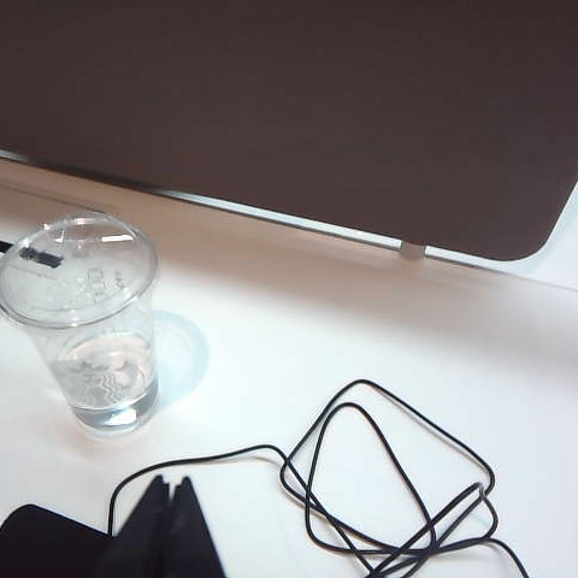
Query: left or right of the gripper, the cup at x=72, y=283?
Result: Confirmed: left.
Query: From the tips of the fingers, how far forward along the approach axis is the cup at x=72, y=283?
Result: Close to 20.6 cm.
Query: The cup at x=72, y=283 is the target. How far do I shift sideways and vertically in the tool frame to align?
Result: Move the gripper 8.4 cm left and 8.2 cm down.
